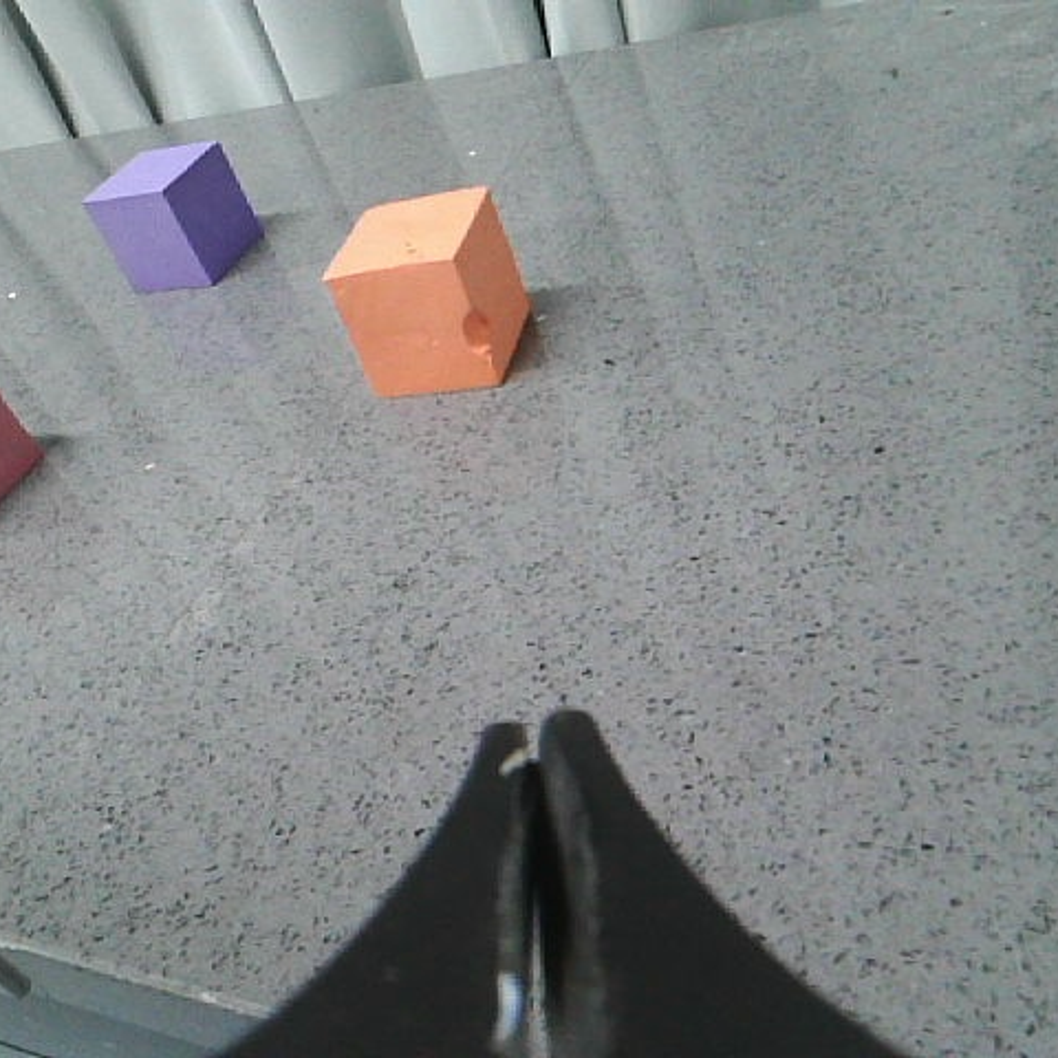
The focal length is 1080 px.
Q1. narrower than 15 cm, the purple cube at (177, 214)?
A1. yes

Q2. How far is the orange cube at (430, 292) from where the picture was taken?
A2. about 43.2 cm

Q3. More than 10 cm wide: is that true of the orange cube at (430, 292)?
A3. no

Q4. Give me the depth of the purple cube at (177, 214).
A4. about 59.5 cm

Q5. Next, the distance between the purple cube at (177, 214) and the orange cube at (430, 292).
A5. about 23.5 cm

